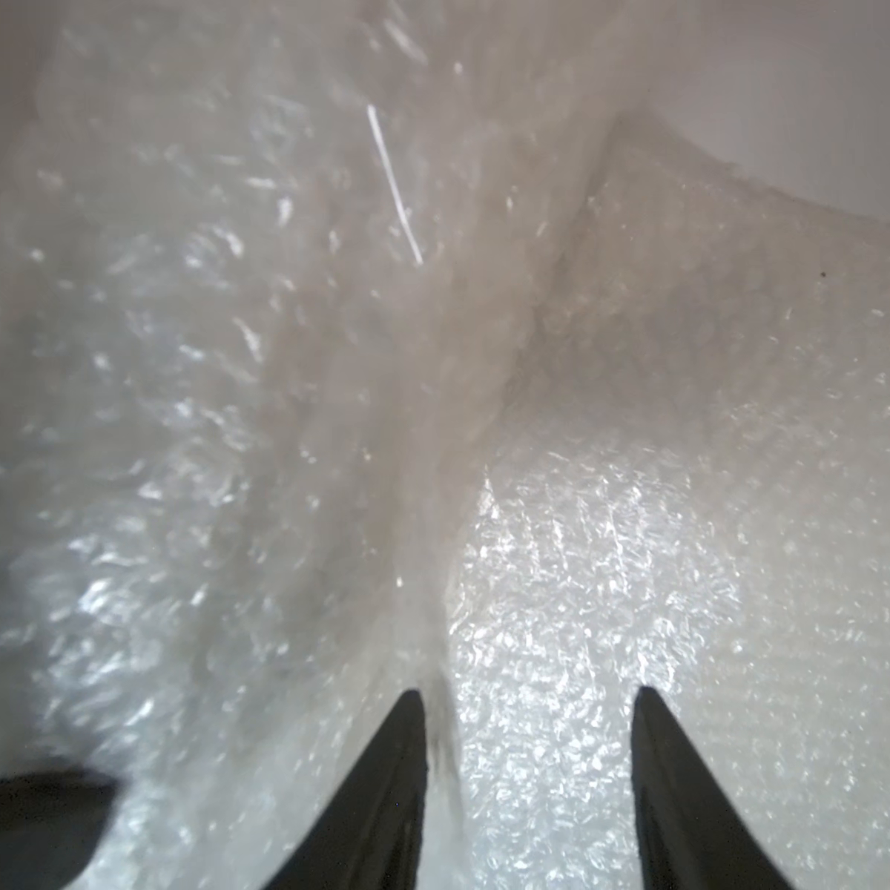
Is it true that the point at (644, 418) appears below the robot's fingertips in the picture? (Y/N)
N
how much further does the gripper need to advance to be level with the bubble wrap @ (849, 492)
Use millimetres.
89 millimeters
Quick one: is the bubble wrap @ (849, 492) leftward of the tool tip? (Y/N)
N
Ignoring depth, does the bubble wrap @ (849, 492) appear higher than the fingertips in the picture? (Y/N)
Y
